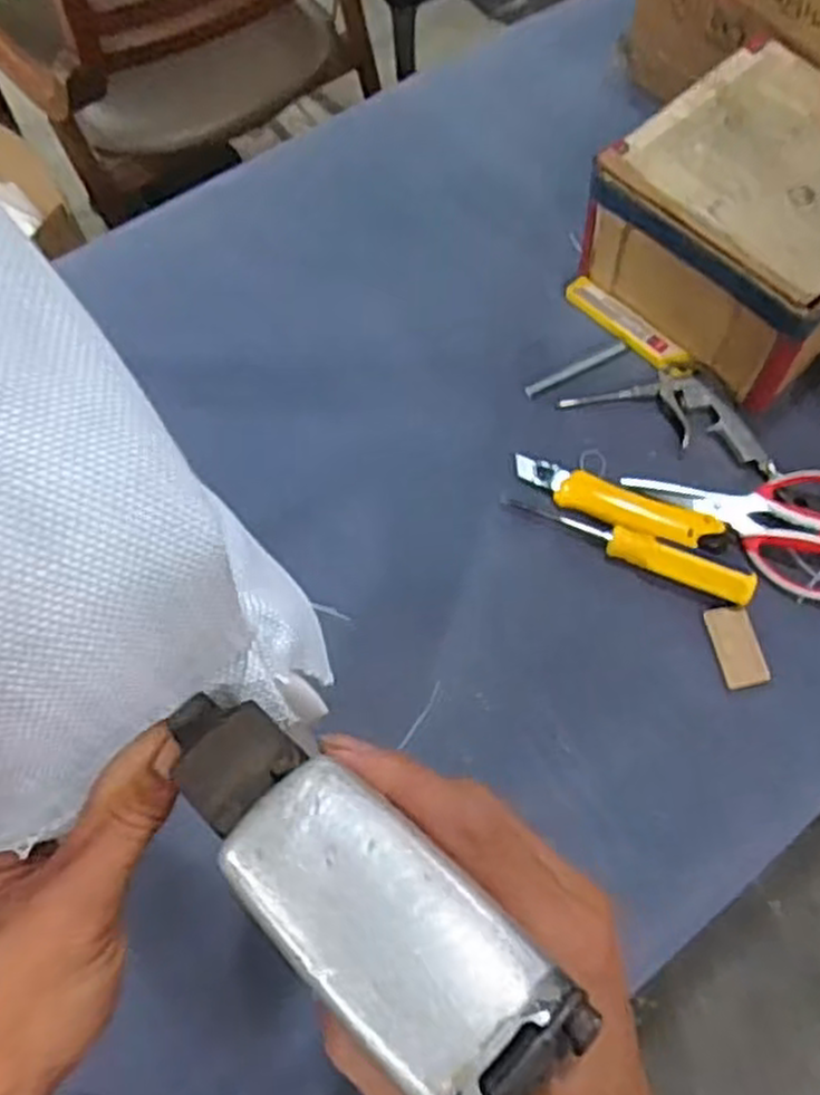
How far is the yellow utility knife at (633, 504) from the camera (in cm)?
70.0
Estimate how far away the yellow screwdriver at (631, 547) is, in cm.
68.1
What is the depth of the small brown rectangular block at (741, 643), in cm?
66.5
